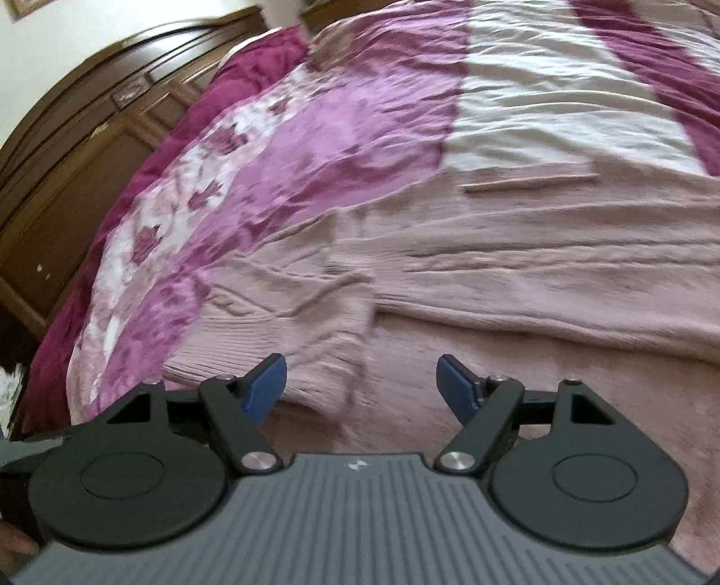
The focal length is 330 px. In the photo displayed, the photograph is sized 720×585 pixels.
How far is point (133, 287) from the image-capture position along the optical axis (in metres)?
0.503

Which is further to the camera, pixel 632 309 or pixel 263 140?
pixel 263 140

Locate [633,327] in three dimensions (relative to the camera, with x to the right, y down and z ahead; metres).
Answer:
(0.155, 0.027, 0.141)

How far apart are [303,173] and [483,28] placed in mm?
578

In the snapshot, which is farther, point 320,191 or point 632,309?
point 320,191

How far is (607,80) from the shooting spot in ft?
0.972

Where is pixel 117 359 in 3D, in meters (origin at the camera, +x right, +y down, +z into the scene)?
(-0.350, 0.115, 0.386)

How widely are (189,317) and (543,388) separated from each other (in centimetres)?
37.9

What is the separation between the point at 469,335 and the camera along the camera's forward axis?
20.1 cm

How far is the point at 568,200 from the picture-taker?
230 mm

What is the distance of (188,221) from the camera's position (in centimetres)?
56.8

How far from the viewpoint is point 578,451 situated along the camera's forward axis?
1.98 inches

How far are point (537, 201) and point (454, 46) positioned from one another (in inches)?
22.42

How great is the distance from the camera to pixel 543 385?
155mm

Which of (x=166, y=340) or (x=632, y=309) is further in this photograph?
(x=166, y=340)

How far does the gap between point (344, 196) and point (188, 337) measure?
235 mm

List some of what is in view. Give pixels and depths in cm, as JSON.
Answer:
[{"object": "ribbed cuff", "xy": [252, 346], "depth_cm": 25.6}]

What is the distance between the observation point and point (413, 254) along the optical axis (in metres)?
0.266
